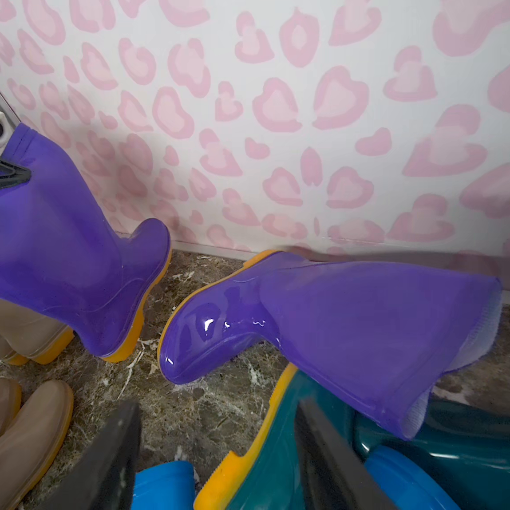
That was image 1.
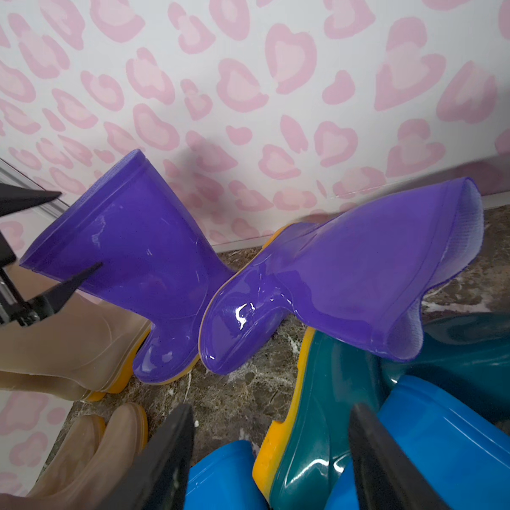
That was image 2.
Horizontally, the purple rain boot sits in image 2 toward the right.
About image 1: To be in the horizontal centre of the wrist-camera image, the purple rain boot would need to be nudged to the left.
